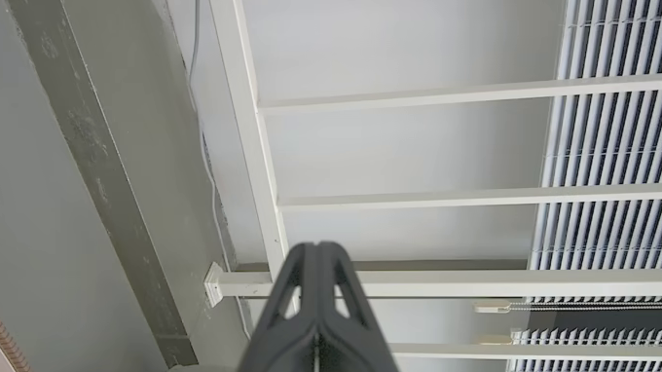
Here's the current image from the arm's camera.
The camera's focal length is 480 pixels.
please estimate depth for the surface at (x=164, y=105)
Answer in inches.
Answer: 34.0 inches
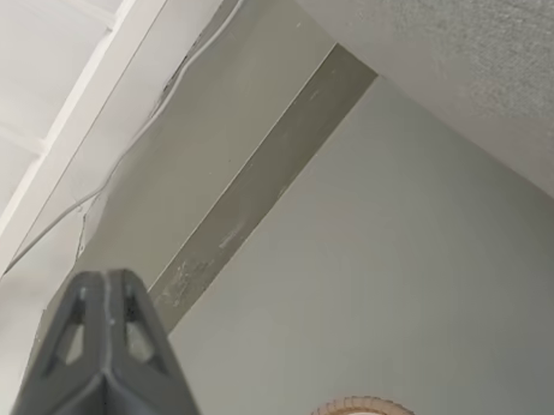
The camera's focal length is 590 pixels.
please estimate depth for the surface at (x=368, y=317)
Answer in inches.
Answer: 24.9 inches
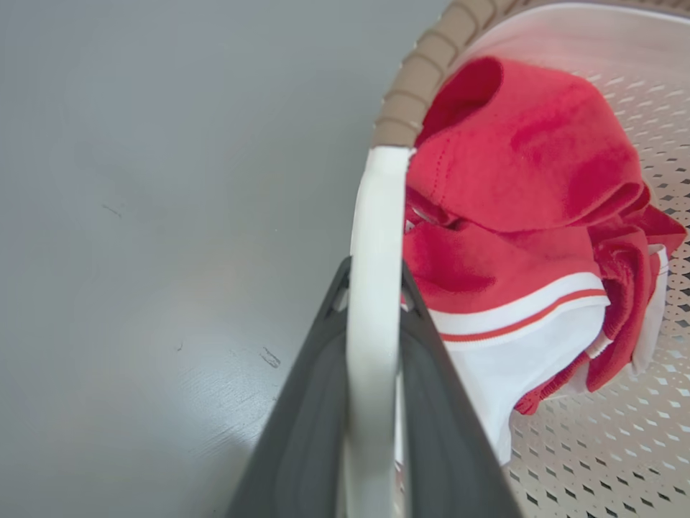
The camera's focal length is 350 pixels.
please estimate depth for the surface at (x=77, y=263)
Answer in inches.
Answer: 10.2 inches
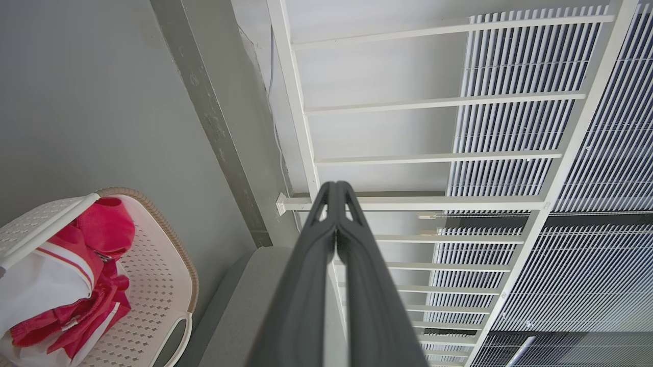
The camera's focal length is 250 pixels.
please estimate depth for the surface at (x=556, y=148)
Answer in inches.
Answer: 31.1 inches
